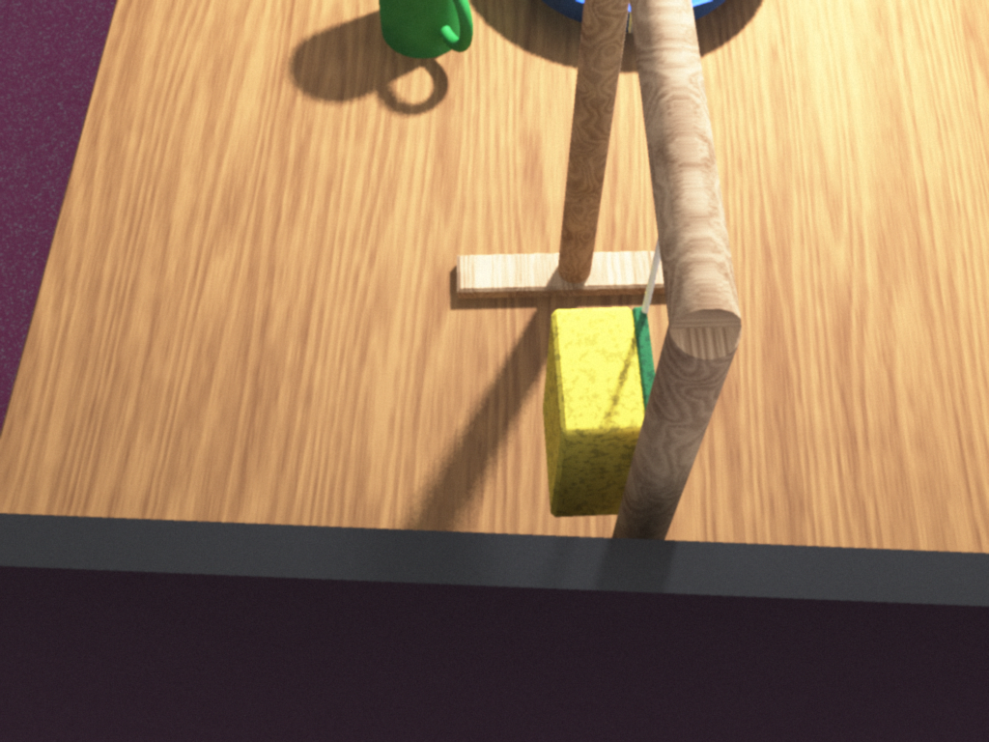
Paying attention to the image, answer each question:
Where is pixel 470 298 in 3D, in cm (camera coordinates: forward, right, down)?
(80.6, -1.6, -5.0)

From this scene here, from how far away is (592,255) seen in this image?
78.4cm

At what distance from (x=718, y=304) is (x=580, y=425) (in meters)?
0.119

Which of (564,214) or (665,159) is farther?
(564,214)

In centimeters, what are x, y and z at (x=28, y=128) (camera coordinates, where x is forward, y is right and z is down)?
(188.6, -74.3, -38.7)

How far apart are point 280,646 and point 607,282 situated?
1.270 ft

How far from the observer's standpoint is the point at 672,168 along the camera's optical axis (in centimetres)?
38.9

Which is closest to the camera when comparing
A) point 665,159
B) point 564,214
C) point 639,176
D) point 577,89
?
point 665,159

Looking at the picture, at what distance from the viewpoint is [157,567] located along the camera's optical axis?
0.423m

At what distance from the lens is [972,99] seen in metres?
0.899

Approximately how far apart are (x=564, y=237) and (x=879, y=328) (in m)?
0.226

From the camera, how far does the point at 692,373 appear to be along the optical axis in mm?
374

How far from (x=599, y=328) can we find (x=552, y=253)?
1.087ft

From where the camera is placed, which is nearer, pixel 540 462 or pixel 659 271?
pixel 540 462

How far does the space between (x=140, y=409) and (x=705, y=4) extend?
0.506 metres

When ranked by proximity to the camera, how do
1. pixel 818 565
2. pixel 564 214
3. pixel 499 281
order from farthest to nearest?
pixel 499 281
pixel 564 214
pixel 818 565

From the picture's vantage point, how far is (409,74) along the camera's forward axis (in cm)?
90.6

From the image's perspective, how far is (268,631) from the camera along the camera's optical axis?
482 millimetres

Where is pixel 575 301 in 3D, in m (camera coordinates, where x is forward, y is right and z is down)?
(0.808, 0.055, -0.047)

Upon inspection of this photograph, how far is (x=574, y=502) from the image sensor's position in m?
0.529

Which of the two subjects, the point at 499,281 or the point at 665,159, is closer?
the point at 665,159

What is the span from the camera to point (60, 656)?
0.530 meters

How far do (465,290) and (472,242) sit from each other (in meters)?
0.048
